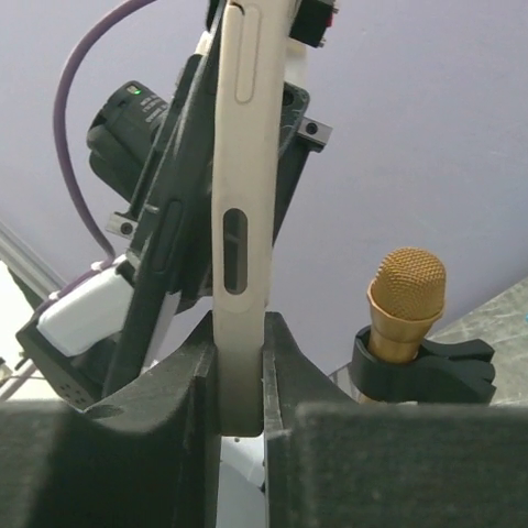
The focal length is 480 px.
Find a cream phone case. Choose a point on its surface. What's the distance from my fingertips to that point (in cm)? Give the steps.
Where the fingertips would meet: pixel (245, 321), depth ≈ 14.9 cm
Cream phone case: pixel (242, 165), depth ≈ 10.1 cm
Ahead = object depth - fingertip depth = 10.1 - 14.9 = -4.8 cm
Right of the fingertips ≈ 0.1 cm
Down from the fingertips ≈ -3.9 cm
Total distance = √(ahead² + right² + down²) = √((-4.8)² + 0.1² + (-3.9)²) = 6.2 cm
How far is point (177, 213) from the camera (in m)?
0.159
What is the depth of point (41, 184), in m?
0.715
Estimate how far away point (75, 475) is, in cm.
4.1
